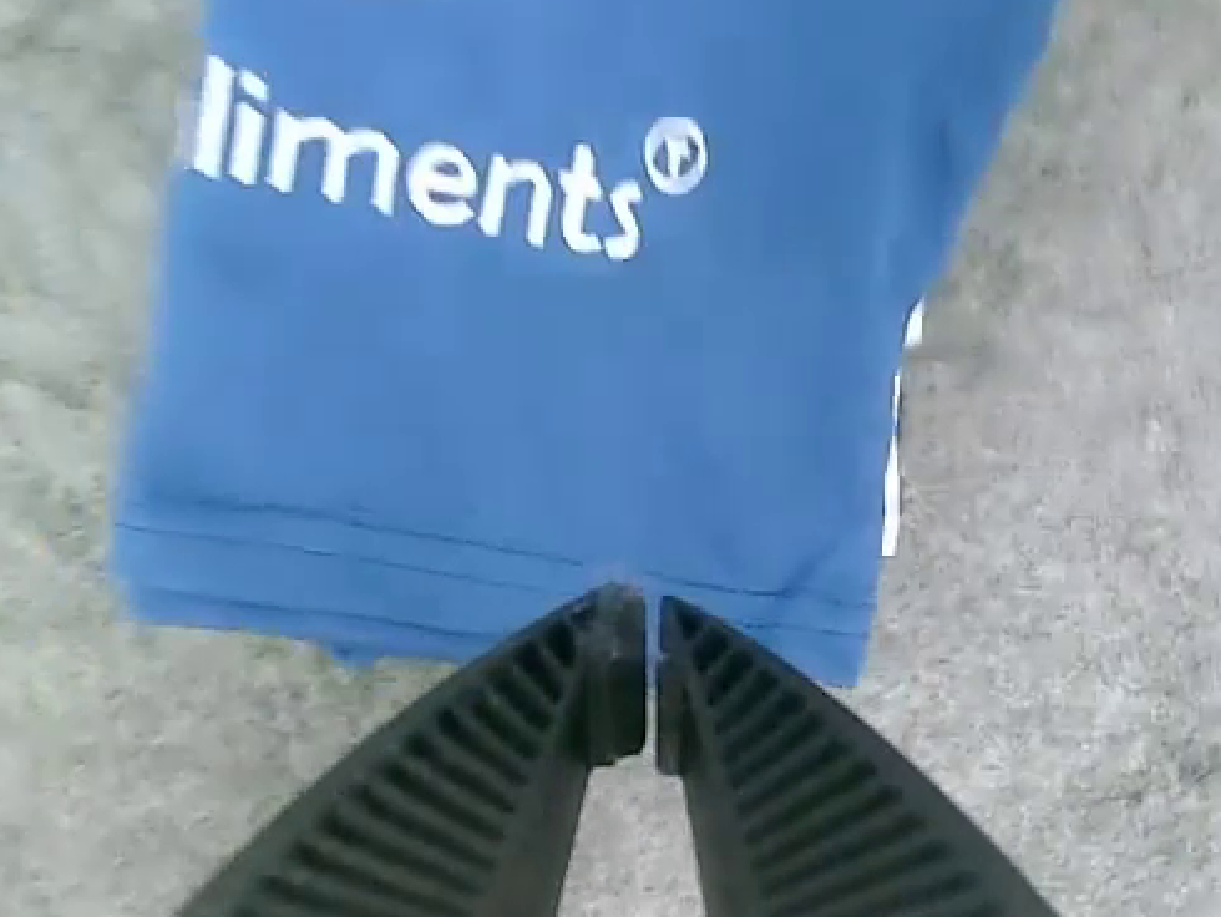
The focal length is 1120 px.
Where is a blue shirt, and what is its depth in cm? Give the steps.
Position in the image: (571, 188)
Edge pixels: (176, 177), (913, 303)
Span in the image = sqrt((913 - 176)**2 + (303 - 177)**2) = 748 px
Physical span ~ 13.4 cm
Depth = focal length * physical span / span in the image = 1120 * 13.4 / 748 = 20.1 cm
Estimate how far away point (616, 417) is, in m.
0.21
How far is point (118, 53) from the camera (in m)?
0.23
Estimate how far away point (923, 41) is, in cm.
20.6
